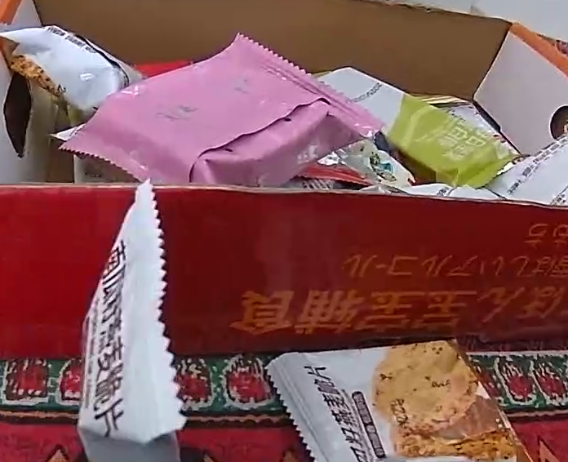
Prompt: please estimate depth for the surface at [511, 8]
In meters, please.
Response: About 1.383 m.

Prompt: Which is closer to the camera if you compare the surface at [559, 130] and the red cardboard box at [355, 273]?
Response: The red cardboard box at [355, 273].

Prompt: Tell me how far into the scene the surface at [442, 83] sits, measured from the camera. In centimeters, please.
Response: About 41.2 cm.

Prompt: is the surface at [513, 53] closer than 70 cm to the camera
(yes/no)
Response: Yes.

